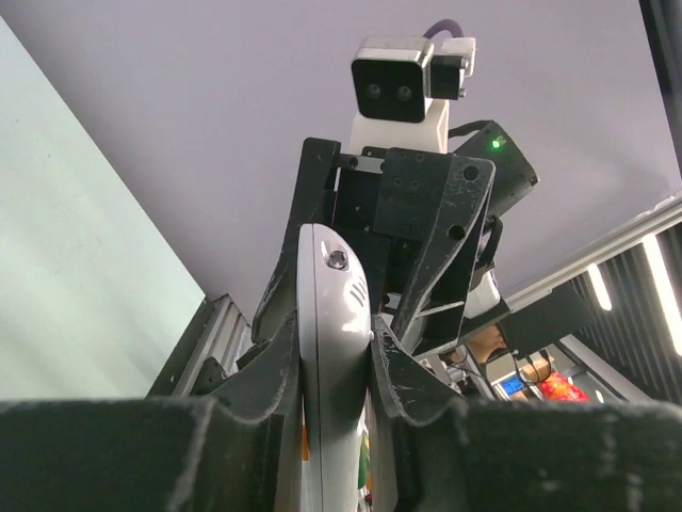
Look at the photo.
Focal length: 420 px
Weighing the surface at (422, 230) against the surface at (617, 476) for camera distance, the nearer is the surface at (617, 476).
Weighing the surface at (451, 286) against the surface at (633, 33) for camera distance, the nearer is the surface at (451, 286).
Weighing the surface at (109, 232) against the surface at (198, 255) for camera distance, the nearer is the surface at (109, 232).
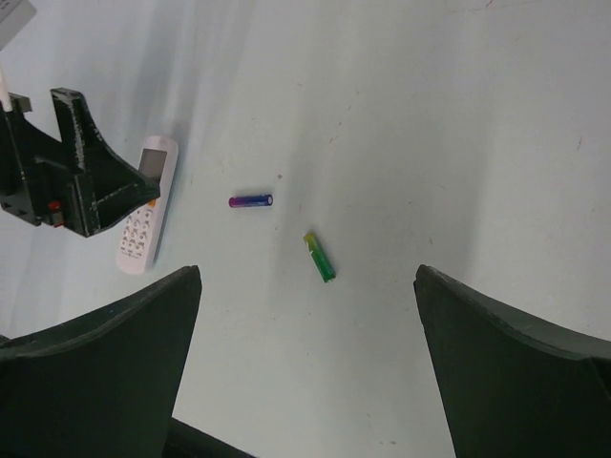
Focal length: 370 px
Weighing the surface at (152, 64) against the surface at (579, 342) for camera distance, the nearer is the surface at (579, 342).
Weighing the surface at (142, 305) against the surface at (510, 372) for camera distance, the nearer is the surface at (510, 372).
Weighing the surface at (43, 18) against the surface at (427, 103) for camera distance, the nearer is the surface at (427, 103).
